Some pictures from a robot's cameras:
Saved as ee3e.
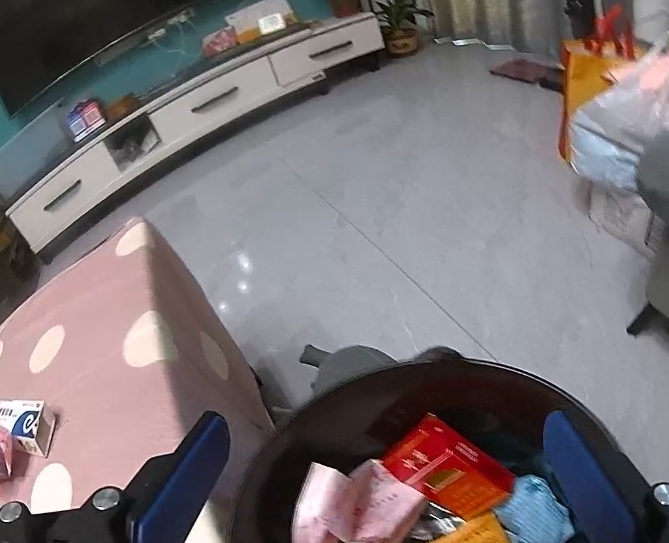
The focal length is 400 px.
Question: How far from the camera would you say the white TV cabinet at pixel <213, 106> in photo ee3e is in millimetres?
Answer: 1653

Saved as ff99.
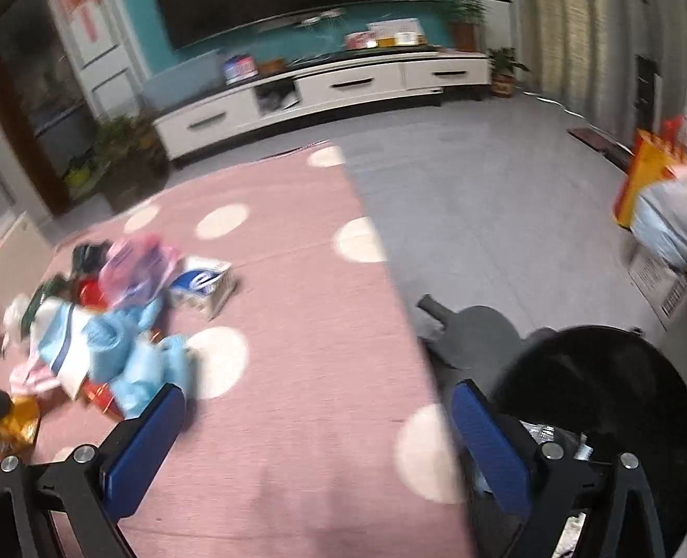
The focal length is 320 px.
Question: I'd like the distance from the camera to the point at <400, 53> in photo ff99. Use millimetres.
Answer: 1436

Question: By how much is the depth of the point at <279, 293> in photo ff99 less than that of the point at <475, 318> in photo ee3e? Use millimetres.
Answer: 450

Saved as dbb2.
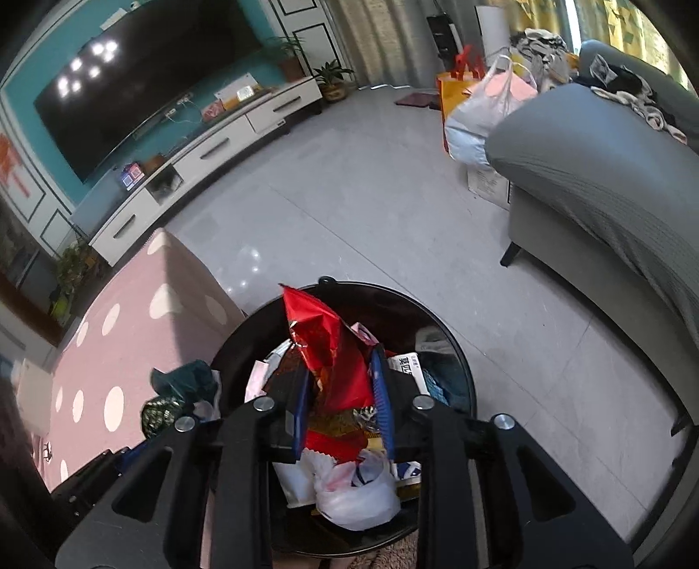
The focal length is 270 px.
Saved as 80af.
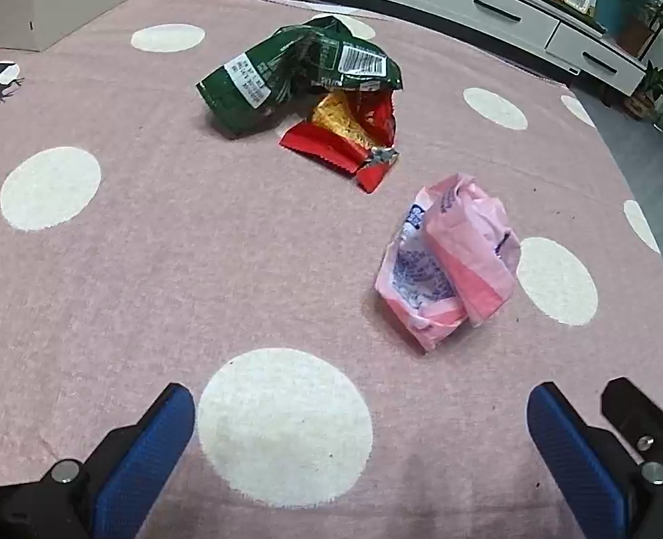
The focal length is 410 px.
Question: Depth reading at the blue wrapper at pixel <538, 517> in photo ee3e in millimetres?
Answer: 213

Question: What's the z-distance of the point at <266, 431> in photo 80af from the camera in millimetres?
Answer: 149

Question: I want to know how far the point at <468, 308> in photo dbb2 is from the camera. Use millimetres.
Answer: 602

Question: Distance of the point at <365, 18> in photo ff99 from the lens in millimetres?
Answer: 1447

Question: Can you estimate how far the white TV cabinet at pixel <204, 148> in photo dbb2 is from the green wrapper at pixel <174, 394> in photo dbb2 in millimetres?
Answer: 1817

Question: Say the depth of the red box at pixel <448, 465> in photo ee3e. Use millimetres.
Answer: 257

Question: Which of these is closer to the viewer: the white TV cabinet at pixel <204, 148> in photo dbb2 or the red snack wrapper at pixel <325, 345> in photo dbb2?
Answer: red snack wrapper

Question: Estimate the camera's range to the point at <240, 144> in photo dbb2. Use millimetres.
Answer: 1553

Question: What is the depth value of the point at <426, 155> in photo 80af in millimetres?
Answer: 273

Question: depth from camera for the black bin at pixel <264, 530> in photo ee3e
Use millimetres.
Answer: 203

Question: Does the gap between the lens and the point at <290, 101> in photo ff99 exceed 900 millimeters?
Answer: Yes.

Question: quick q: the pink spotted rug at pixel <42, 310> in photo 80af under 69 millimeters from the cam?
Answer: No.

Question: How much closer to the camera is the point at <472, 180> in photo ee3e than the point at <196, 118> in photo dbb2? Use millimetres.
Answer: 414

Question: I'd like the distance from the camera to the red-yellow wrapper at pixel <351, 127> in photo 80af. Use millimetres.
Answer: 242

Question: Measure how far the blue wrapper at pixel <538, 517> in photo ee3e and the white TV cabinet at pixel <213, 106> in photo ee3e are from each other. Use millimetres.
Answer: 1840

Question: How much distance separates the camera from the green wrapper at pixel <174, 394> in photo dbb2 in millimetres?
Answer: 111

